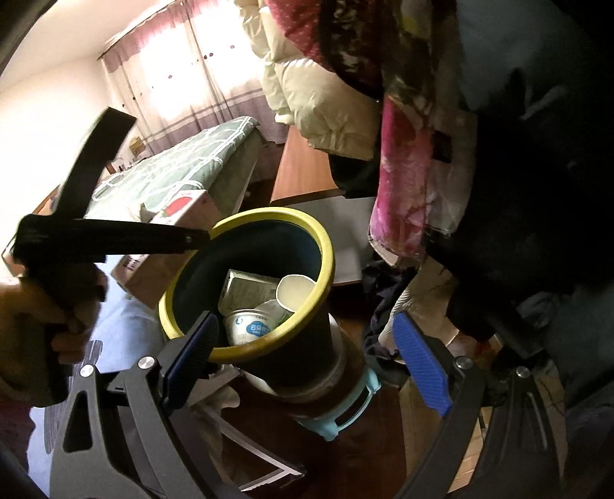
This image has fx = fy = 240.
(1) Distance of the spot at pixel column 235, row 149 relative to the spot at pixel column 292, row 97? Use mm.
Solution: around 1373 mm
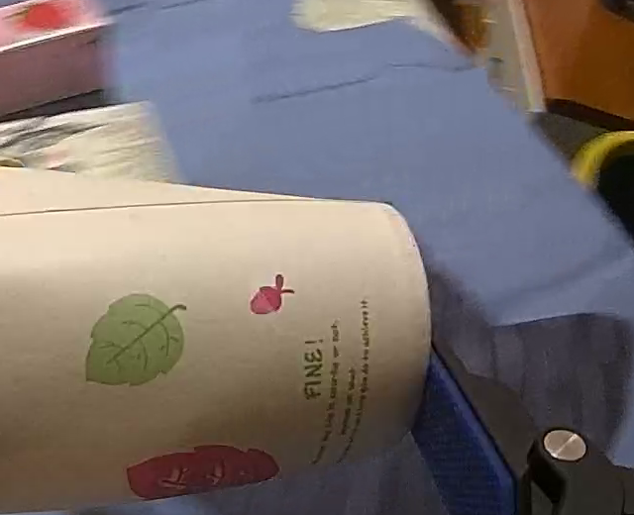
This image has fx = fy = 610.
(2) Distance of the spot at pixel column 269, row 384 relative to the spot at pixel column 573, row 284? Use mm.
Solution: around 216 mm
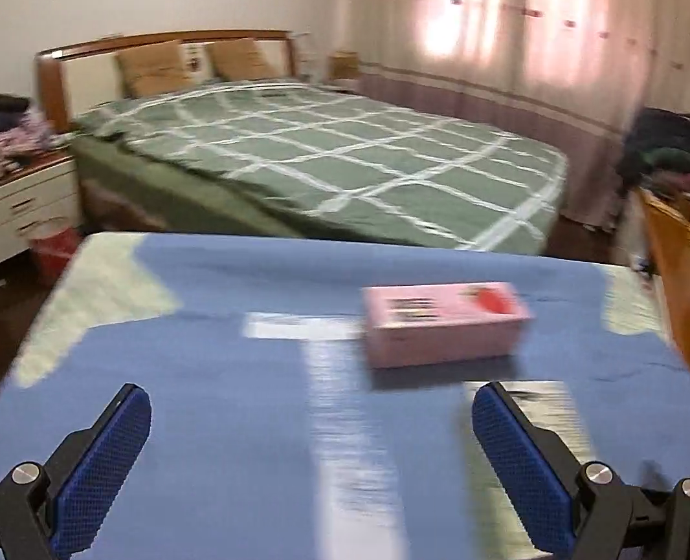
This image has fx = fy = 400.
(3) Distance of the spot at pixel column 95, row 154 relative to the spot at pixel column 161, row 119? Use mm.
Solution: around 360 mm
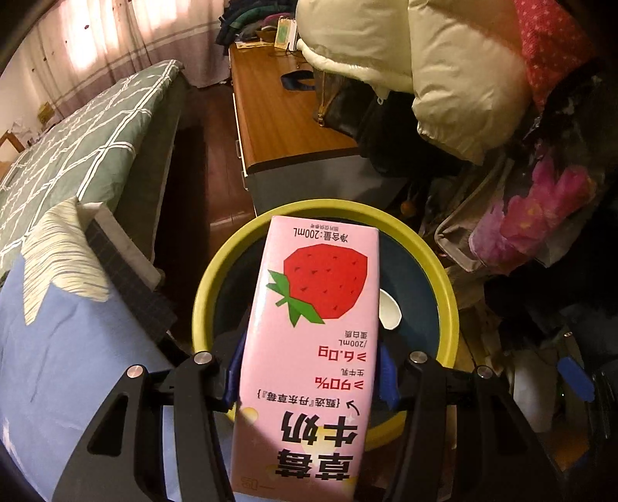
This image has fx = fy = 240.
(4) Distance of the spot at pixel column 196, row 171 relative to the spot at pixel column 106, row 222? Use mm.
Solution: around 1320 mm
